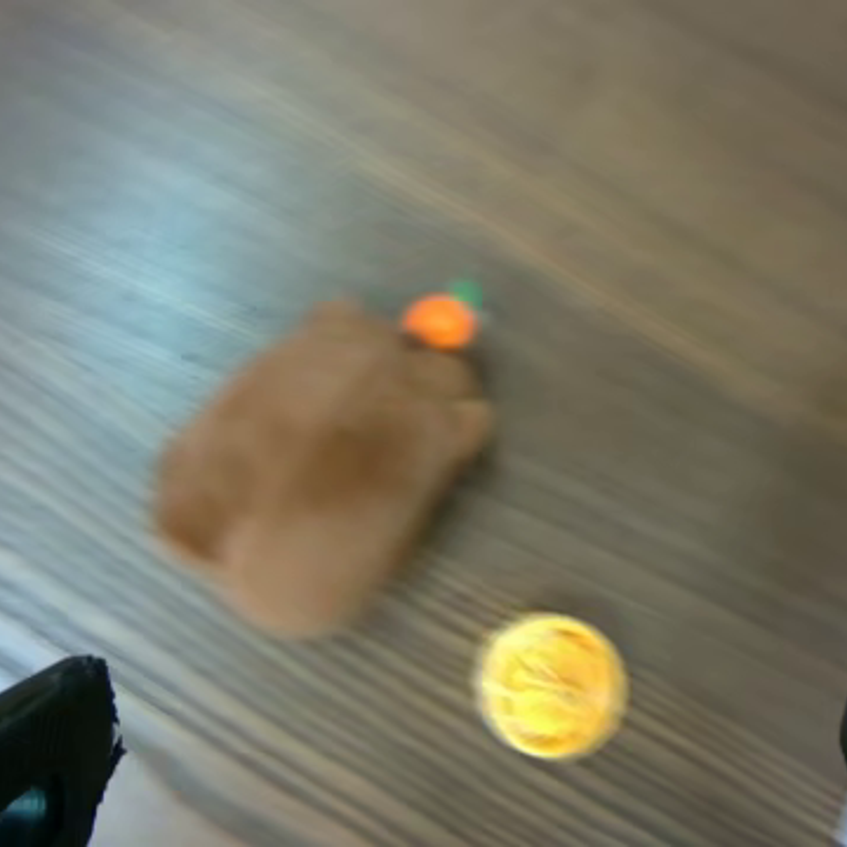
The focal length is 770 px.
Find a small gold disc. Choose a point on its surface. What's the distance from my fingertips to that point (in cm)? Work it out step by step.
Where the fingertips would meet: at (477, 695), depth ~ 9.5 cm
Small gold disc: at (551, 685), depth ~ 27.9 cm
Forward = object depth - fingertip depth = 27.9 - 9.5 = 18.4 cm
Right of the fingertips ~ 2.5 cm
Down from the fingertips ~ 6.2 cm
Total distance = sqrt(forward**2 + right**2 + down**2) = sqrt(18.4**2 + 2.5**2 + 6.2**2) = 19.6 cm
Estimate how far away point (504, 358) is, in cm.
31.4
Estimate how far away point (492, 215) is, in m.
0.320
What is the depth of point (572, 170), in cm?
32.8
